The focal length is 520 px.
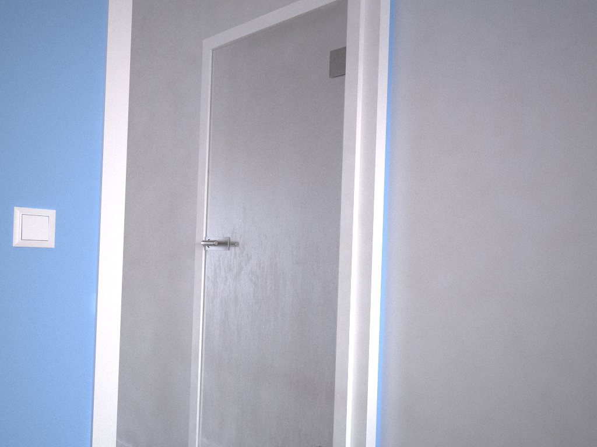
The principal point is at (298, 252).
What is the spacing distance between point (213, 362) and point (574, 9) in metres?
1.91

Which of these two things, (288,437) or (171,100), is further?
(171,100)

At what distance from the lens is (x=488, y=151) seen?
1.63 m

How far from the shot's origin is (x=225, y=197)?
92.9 inches

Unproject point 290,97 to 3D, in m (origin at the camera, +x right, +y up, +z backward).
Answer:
(-0.03, 0.63, -2.10)

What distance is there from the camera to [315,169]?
6.56ft

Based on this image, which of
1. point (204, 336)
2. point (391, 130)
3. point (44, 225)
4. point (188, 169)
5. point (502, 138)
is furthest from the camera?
point (188, 169)

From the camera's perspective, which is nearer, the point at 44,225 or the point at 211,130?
the point at 44,225

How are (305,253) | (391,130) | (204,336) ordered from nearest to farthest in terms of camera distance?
(391,130), (305,253), (204,336)

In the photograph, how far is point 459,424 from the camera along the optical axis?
5.47ft

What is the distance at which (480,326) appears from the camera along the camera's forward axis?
1.63 metres

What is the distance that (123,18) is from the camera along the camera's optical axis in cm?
117

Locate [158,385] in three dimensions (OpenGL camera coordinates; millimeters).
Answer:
(-824, -787, -3048)

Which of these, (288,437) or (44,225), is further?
(288,437)

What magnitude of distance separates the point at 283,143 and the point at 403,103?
0.52m

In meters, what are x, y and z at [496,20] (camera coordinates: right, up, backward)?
(0.62, 0.73, -1.62)

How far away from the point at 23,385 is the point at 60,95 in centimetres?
61

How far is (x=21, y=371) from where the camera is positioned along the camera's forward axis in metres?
1.05

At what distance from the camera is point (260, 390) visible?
217cm

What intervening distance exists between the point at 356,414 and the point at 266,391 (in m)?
0.45

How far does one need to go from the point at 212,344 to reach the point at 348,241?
91 centimetres

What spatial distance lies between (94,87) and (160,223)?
1994 mm

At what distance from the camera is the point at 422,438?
176 centimetres
